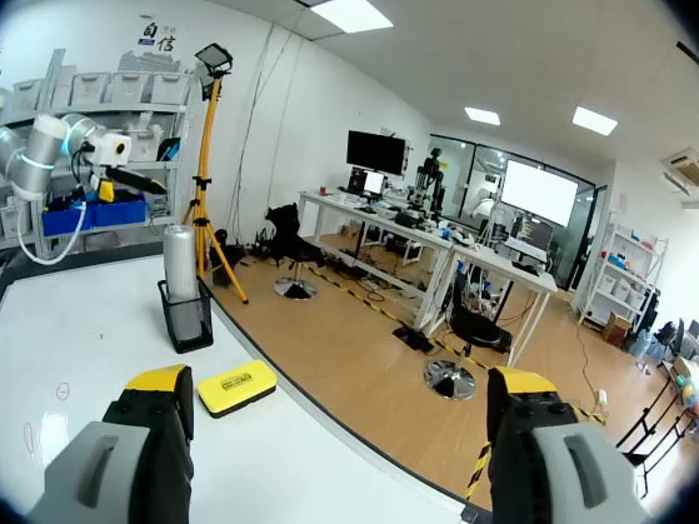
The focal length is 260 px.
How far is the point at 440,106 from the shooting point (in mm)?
4035

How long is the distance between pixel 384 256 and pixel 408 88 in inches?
110.07

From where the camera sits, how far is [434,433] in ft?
3.651

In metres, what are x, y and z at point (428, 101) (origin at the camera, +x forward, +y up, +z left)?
(3.979, 2.876, -1.449)

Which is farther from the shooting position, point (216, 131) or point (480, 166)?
point (480, 166)

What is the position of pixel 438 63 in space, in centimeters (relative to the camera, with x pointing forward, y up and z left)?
(242.4, 242.9, -111.9)

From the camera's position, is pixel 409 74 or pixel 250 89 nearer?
pixel 250 89

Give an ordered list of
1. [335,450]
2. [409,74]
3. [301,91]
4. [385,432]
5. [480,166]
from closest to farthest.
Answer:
1. [335,450]
2. [385,432]
3. [301,91]
4. [409,74]
5. [480,166]

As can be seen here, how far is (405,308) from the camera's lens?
7.749ft

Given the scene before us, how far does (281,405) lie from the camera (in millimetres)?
314

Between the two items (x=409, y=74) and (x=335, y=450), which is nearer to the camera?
(x=335, y=450)

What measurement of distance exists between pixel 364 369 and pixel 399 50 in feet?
10.943

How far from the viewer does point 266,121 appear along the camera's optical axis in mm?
2435

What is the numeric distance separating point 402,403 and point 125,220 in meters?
2.108

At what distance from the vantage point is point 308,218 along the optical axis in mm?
3517

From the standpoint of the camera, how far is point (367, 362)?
159.8 cm

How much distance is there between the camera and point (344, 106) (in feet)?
10.488

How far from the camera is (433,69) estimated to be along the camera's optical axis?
263.9cm

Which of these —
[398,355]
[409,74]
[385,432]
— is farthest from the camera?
[409,74]

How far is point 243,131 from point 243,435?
2.701 metres

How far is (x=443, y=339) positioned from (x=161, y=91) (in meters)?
2.793

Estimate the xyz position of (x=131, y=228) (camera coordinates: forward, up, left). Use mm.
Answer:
(1640, 275, 1818)

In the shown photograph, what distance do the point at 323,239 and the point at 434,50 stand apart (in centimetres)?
293.6
